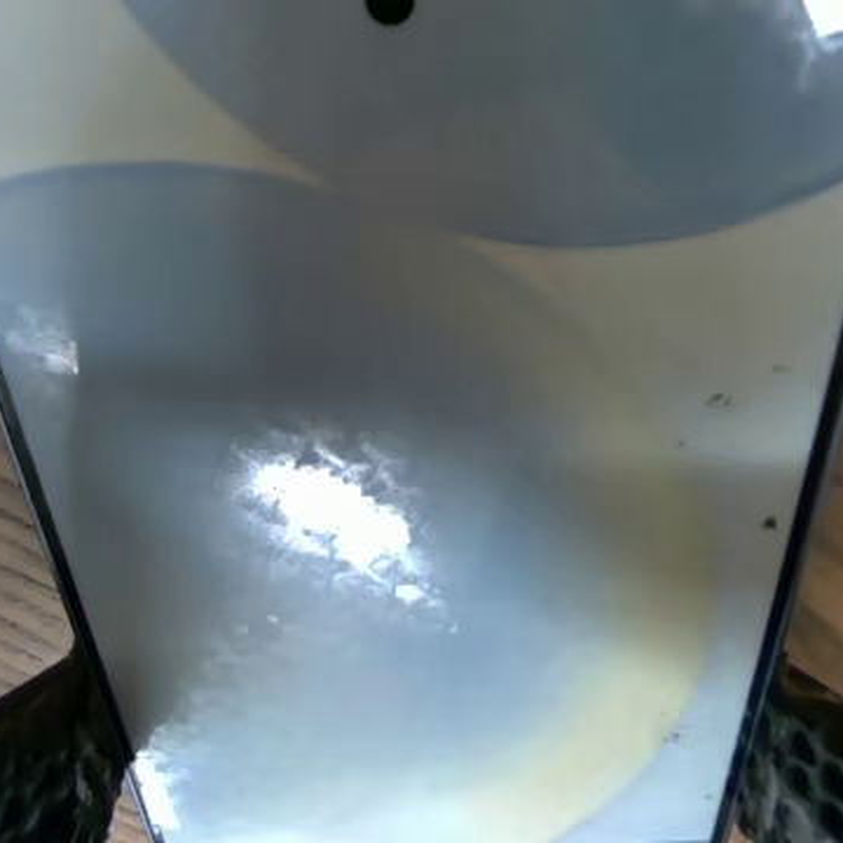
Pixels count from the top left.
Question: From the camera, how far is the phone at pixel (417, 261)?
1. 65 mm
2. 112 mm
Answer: 1. 65 mm

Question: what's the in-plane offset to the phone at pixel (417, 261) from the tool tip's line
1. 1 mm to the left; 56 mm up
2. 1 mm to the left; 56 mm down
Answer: 1. 1 mm to the left; 56 mm up

